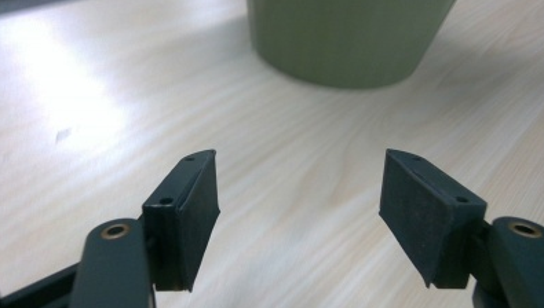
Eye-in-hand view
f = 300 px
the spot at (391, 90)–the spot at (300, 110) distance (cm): 8.6
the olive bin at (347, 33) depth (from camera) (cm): 20.5
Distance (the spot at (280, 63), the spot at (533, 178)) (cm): 20.0
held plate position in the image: no held plate in this image
